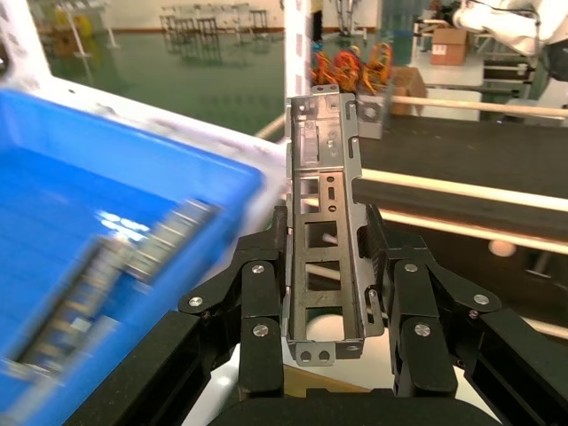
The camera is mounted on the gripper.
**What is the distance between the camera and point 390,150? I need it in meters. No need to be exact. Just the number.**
1.16

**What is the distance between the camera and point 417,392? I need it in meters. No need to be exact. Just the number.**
0.08

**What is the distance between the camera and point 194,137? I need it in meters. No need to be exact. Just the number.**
0.56

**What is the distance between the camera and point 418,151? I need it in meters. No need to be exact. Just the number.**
1.16

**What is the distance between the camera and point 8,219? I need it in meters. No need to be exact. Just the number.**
0.38

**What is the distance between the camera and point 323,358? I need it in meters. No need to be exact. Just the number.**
0.13

